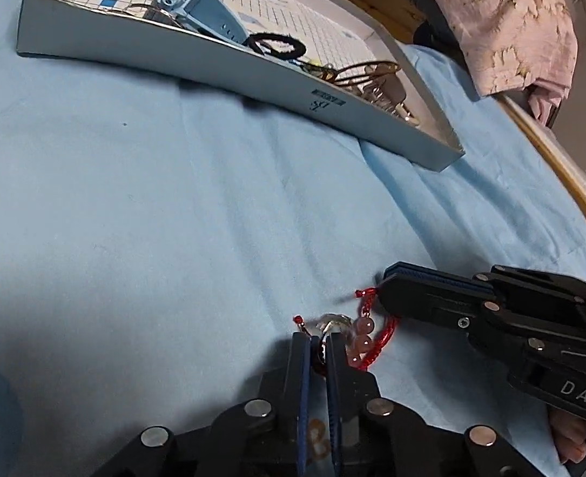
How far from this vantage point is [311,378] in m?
0.107

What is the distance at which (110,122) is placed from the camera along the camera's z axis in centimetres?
12.4

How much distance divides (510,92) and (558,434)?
0.639 m

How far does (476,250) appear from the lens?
199mm

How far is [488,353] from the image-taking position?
0.108 metres

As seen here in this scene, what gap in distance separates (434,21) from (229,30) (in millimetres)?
530

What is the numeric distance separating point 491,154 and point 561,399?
306 mm

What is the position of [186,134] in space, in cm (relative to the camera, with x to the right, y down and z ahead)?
(-5.0, -4.9, 14.6)

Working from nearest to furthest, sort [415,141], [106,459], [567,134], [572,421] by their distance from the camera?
[106,459]
[572,421]
[415,141]
[567,134]

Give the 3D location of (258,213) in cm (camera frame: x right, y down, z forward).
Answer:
(-1.5, -1.1, 14.5)

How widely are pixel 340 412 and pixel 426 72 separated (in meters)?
0.437

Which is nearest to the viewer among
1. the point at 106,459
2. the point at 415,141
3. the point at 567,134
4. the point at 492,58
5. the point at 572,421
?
the point at 106,459

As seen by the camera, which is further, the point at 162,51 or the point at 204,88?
the point at 204,88

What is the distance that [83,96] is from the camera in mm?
120

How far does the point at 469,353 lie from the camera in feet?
0.479

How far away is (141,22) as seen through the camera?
0.389ft

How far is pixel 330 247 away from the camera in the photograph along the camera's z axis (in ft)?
0.501

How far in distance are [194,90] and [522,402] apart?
251mm

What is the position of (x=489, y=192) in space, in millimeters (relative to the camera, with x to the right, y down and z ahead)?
(182, -46, 271)

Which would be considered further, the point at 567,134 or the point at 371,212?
the point at 567,134

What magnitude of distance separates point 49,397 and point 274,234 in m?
0.107

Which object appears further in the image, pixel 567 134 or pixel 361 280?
pixel 567 134

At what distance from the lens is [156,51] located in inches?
5.33
